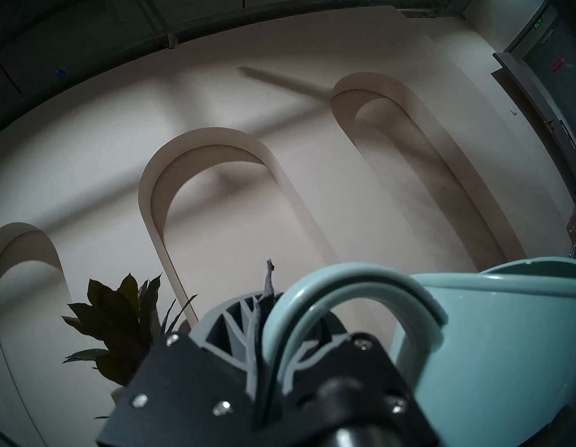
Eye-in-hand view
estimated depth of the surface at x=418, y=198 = 69 inches.
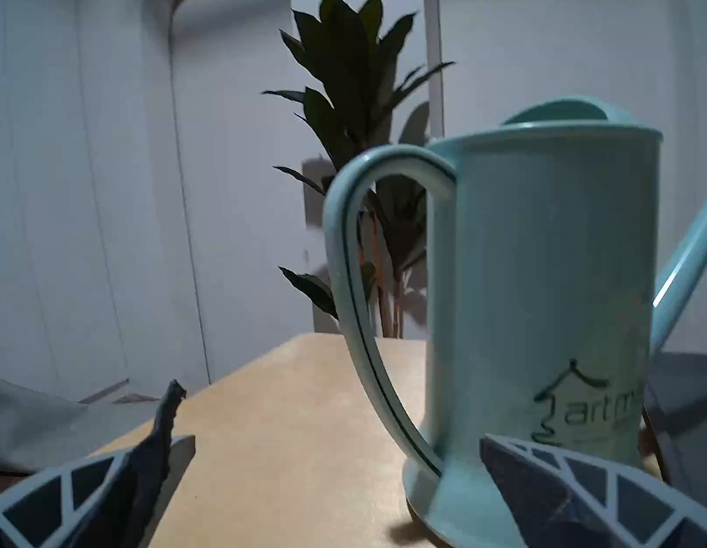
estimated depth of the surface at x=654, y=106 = 52 inches.
